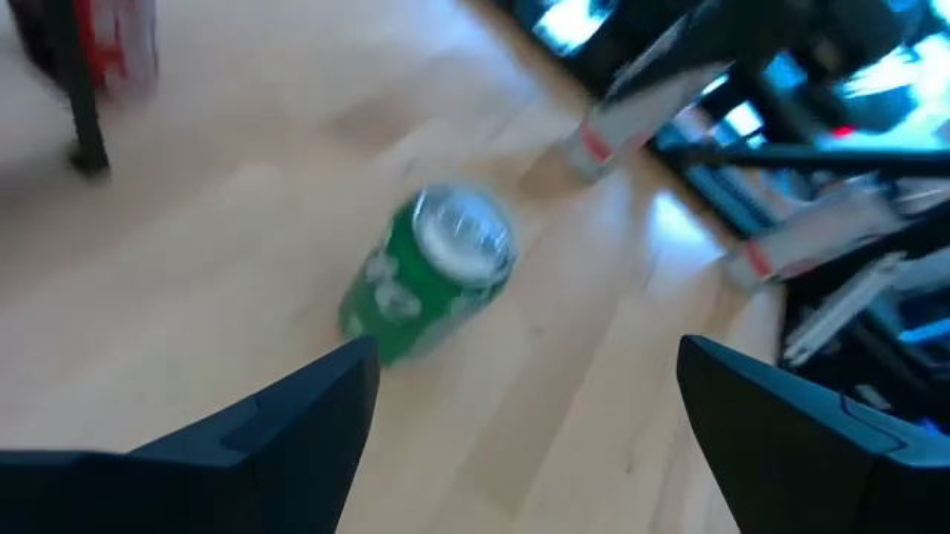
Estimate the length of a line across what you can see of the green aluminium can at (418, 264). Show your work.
Real size ~ 5.5 cm
Opposite edges: (383, 240), (480, 309)
Size in pixels = sqrt((480 - 383)**2 + (309 - 240)**2) = 119 px
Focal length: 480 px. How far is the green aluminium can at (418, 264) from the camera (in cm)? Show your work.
Distance = focal length * real size / size in pixels = 480 * 5.5 / 119 = 22.2 cm
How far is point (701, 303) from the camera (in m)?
0.49
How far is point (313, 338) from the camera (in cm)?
29.1
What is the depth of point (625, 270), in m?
0.45
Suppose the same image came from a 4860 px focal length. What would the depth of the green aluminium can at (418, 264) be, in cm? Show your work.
Distance = focal length * real size / size in pixels = 4860 * 5.5 / 119 = 224.6 cm
